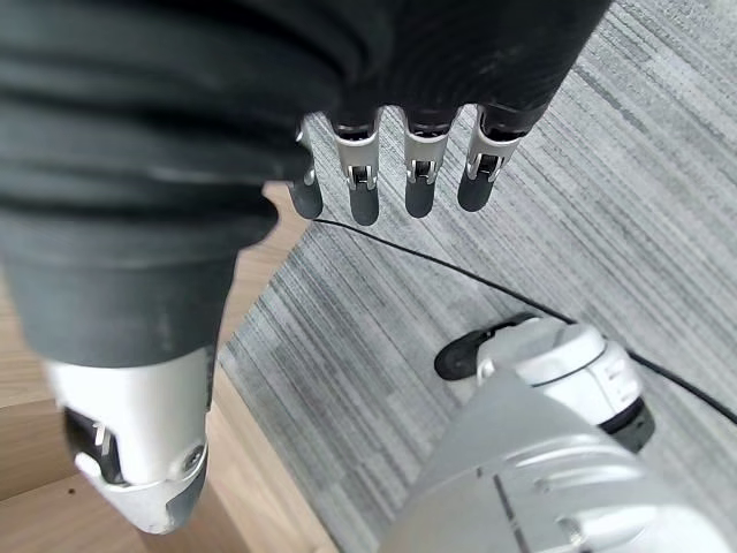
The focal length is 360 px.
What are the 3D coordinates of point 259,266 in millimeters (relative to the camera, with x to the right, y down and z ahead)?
(-154, -48, 616)

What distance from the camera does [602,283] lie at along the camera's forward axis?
1.767 feet

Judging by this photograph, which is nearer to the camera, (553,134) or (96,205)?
(96,205)

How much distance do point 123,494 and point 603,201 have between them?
65.8 cm

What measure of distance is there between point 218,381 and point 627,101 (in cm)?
83.7

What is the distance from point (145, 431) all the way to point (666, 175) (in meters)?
0.697

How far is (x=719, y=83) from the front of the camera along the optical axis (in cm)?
49.9

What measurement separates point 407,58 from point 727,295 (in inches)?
26.31

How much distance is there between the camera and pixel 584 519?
0.126 m

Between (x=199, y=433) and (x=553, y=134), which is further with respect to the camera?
(x=553, y=134)

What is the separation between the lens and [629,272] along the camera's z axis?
0.529 m

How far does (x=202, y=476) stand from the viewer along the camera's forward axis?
0.093m

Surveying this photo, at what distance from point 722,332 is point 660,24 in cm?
45.9

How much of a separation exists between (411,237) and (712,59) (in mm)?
496

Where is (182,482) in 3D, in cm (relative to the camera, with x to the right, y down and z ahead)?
(-3.8, 4.2, 8.2)

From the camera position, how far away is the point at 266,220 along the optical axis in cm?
6.4

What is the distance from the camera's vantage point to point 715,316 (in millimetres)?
494

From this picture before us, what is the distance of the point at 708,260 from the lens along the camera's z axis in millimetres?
498

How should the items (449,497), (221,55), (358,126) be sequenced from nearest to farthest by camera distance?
(221,55) → (358,126) → (449,497)

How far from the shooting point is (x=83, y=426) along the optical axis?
6.2 centimetres

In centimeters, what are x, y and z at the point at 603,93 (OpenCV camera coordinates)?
(38.6, -30.6, 54.7)

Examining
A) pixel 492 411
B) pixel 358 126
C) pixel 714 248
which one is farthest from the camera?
pixel 714 248

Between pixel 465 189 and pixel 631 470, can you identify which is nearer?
pixel 631 470
